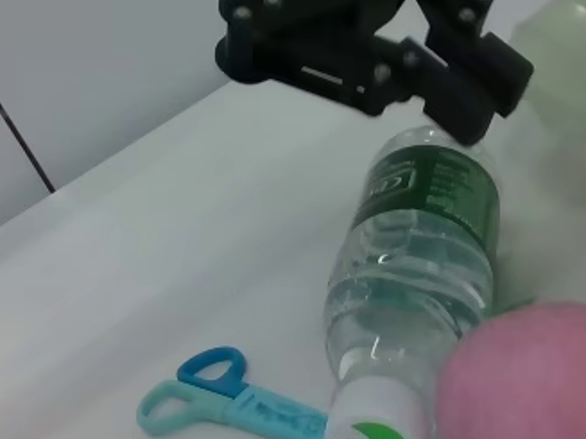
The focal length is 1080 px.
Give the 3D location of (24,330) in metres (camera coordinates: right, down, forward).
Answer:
(-0.154, 0.063, 0.635)

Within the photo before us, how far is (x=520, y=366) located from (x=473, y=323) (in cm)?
7.4

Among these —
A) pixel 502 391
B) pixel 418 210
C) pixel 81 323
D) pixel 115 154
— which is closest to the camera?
pixel 502 391

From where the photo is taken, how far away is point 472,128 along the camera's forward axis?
341 millimetres

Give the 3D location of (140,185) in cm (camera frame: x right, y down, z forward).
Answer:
(-10.7, -2.4, 76.7)

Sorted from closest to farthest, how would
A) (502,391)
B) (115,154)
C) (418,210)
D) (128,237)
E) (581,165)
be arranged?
(502,391)
(418,210)
(581,165)
(128,237)
(115,154)

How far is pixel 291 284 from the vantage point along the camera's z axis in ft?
1.732

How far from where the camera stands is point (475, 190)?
42.5 cm

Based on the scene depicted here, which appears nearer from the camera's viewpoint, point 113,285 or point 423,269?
point 423,269

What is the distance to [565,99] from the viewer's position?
48.3 centimetres

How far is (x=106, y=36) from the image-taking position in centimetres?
86.9

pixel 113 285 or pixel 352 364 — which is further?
pixel 113 285

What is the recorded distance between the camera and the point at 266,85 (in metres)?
0.840

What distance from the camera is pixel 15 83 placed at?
852mm

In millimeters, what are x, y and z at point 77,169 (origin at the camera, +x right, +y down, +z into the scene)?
(-175, -41, 889)

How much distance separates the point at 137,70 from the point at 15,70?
96mm

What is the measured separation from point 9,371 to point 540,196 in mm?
298

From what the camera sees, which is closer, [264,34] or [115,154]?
[264,34]

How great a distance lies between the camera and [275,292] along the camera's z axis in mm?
527

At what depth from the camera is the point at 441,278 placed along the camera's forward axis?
0.377 meters

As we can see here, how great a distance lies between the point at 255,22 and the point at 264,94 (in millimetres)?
504

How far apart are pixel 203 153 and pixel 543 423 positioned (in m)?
0.498

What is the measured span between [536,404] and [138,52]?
2.114 ft
